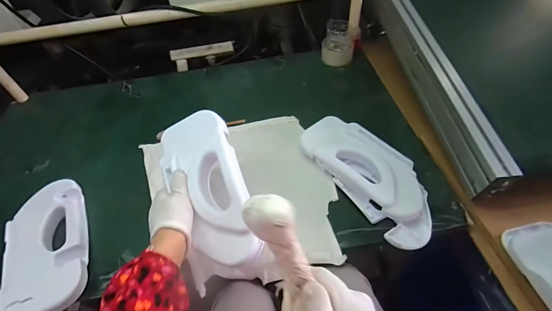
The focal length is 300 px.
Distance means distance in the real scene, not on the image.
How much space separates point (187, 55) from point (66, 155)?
1.450 ft

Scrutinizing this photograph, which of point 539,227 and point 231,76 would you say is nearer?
point 539,227

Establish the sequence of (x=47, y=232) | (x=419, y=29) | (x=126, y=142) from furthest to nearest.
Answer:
(x=126, y=142) > (x=419, y=29) > (x=47, y=232)

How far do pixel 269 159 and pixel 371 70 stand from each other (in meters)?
0.371

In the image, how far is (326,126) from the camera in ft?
2.015

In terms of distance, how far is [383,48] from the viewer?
808mm

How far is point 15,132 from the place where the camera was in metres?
0.711

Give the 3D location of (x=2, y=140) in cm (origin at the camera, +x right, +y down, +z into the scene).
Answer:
(-64.1, -3.5, 69.9)

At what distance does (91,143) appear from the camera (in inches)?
28.49

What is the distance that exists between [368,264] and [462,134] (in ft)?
1.748

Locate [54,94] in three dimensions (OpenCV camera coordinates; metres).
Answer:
(-0.604, -0.165, 0.814)

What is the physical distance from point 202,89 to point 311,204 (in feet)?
1.464

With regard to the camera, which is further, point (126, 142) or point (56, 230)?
point (126, 142)

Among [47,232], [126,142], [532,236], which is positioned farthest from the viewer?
[126,142]

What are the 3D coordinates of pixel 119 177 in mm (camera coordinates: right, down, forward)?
(-363, 51, 693)

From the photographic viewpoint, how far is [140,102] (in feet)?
2.646

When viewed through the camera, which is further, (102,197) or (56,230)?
(102,197)

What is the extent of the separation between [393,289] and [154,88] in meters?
0.874

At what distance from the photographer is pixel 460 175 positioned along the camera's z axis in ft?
1.737

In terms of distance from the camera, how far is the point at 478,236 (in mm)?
492

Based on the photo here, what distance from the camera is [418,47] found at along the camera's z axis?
0.649 m

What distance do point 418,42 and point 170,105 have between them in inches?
24.34

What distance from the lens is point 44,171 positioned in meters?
0.666
